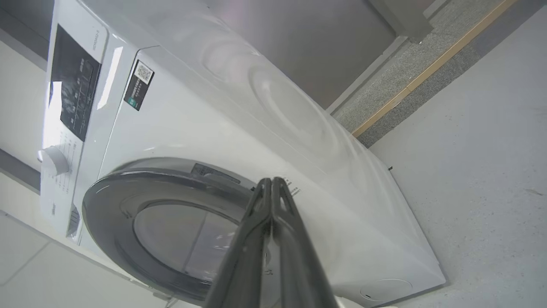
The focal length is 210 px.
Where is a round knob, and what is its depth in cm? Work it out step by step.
Position in the image: (54, 161)
Opposite edges: (49, 146), (58, 174)
Apparent span = √((58 - 49)² + (174 - 146)²) = 29 px
Real span ≈ 4.9 cm
Distance = focal length × real span / apparent span = 210 × 4.9 / 29 = 35.5 cm
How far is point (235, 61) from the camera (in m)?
0.437
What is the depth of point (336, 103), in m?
1.189
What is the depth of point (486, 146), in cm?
55.5
